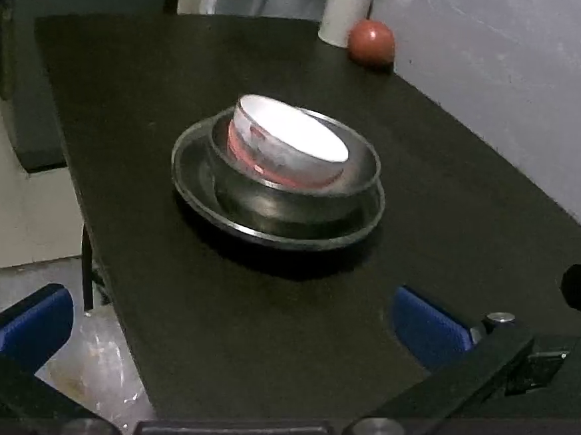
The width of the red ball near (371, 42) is 7.0 centimetres.
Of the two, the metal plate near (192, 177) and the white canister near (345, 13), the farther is the white canister.
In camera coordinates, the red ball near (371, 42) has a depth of 67.7 centimetres.
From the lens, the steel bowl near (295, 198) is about 32.9 centimetres away.
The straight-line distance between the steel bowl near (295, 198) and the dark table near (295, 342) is 9.4 centimetres.
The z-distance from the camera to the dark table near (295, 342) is 29.4 centimetres.
